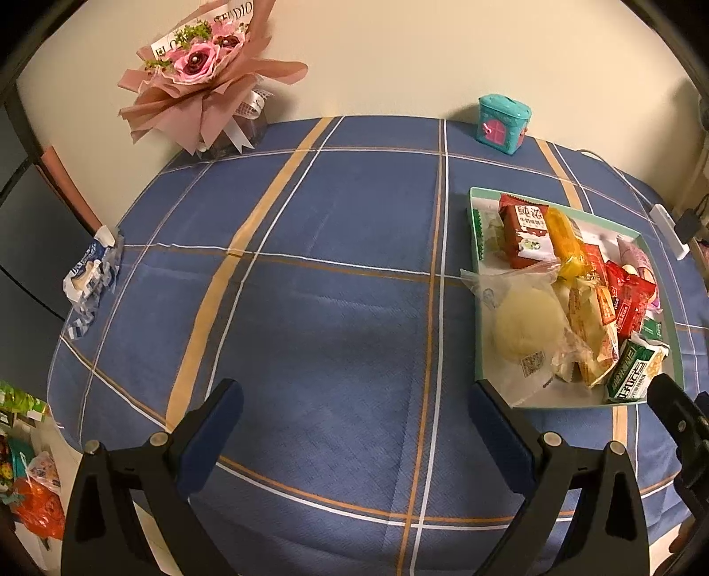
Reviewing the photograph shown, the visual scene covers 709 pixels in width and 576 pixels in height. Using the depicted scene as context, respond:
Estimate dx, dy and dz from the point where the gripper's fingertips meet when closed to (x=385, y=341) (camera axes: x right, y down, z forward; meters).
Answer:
(0.027, -0.005, 0.092)

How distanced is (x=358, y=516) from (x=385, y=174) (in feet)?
1.227

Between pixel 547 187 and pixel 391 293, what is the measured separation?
30.1 cm

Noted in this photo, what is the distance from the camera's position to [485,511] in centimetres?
14.2

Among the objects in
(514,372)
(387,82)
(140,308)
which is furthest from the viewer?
(387,82)

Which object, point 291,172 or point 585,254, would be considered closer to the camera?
point 585,254

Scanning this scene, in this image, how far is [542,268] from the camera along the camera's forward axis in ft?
0.568

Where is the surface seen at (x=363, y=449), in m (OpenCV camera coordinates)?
(0.007, 0.108, 0.182)

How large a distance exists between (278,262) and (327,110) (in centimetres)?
39.0

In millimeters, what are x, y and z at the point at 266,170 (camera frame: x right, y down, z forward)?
(-138, -212, 378)

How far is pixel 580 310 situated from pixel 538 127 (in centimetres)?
43.9

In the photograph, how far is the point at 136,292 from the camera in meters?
0.293

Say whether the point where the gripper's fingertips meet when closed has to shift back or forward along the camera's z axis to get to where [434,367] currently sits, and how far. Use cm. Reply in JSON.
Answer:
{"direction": "forward", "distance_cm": 7.5}

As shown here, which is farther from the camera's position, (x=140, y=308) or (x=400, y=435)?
(x=140, y=308)

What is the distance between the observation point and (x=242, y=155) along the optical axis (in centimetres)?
42.5

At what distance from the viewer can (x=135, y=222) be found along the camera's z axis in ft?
1.279

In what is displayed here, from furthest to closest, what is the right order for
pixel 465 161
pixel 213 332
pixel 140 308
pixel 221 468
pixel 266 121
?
pixel 266 121 > pixel 465 161 > pixel 140 308 > pixel 213 332 > pixel 221 468

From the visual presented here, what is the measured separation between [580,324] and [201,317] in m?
0.358

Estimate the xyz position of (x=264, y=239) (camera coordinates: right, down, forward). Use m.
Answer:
(-0.103, -0.076, 0.299)

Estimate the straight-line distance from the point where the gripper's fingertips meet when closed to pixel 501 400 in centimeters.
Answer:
7.1

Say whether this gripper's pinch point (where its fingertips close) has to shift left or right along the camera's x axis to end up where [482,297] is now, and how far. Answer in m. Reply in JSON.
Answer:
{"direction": "right", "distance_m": 0.092}

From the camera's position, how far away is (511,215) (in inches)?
8.35

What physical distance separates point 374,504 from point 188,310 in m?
0.263

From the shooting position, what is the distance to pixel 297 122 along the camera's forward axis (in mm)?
469

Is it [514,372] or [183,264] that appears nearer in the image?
[514,372]

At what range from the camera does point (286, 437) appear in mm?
192

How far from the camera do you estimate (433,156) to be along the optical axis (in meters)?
0.344
